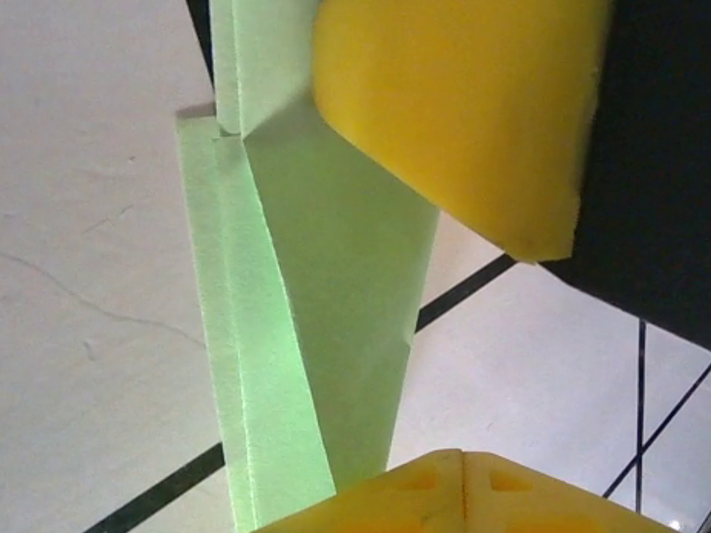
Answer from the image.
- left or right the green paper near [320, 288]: left
